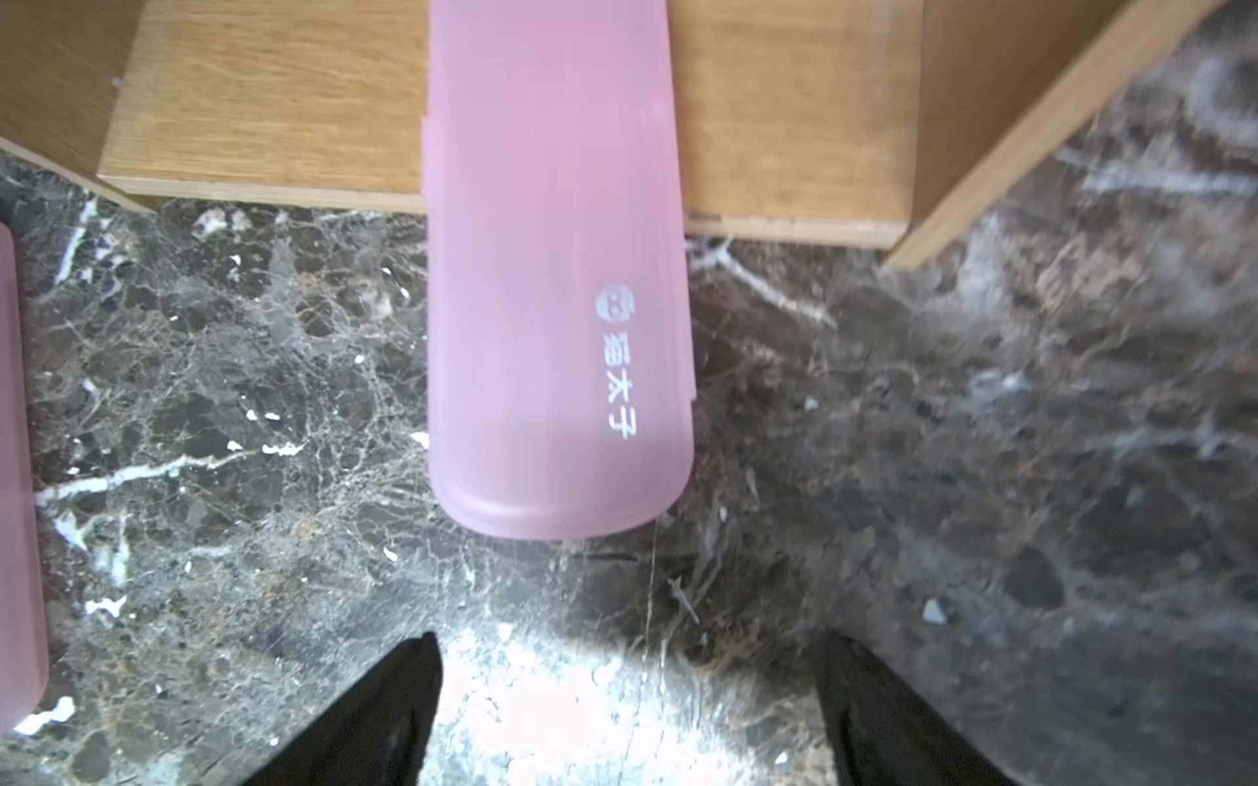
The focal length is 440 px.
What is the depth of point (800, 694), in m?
0.136
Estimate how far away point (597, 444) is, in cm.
11.7
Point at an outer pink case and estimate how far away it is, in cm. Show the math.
Location: (561, 355)
Edge pixels: (430, 270), (685, 265)
Size in the image = √((685 − 430)² + (270 − 265)²) = 255 px
Real size ≈ 7.5 cm
Depth = focal length × real size ÷ size in the image = 440 × 7.5 ÷ 255 = 12.9 cm
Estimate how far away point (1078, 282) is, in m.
0.139
